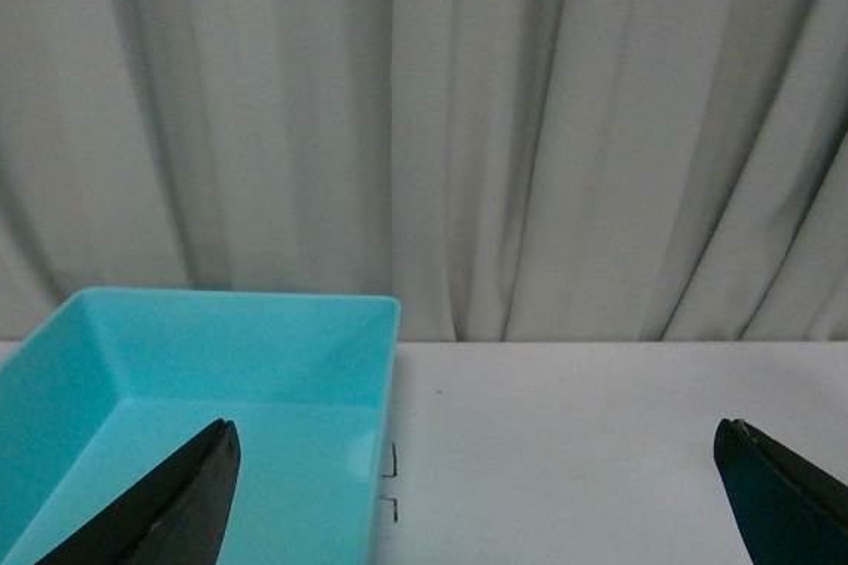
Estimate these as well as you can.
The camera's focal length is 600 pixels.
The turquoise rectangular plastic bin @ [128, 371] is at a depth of 0.48 metres.
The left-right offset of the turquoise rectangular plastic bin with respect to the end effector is 0.24 metres to the left.
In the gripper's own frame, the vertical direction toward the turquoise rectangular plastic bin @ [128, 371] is down.
